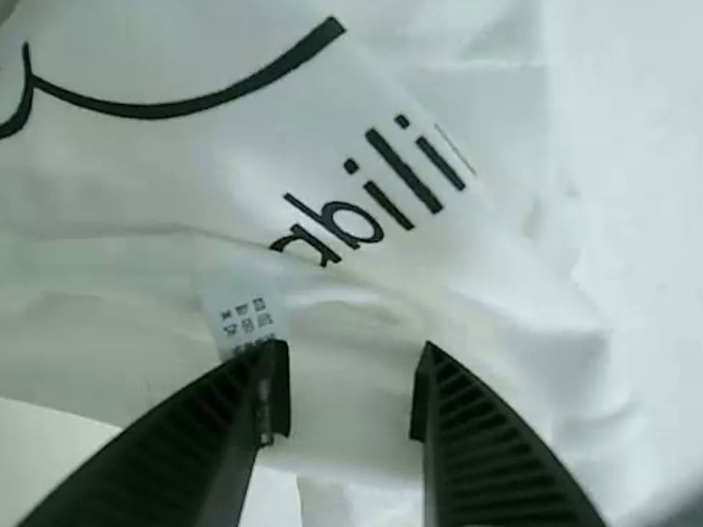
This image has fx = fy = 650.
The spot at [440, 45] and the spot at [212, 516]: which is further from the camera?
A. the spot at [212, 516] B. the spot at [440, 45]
B
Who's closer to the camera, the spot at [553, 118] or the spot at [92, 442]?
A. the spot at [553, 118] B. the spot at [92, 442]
A
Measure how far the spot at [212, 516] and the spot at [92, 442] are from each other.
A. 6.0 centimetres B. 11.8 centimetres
B
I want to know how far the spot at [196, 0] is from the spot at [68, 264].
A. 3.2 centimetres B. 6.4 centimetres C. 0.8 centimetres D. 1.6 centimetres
B
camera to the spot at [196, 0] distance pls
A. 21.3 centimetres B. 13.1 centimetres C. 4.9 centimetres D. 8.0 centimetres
B
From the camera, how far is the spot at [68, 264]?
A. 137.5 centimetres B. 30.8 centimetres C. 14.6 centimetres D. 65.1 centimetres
C
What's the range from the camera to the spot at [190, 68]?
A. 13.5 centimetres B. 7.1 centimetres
A
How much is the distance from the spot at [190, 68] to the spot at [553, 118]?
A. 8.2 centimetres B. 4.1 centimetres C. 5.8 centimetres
A
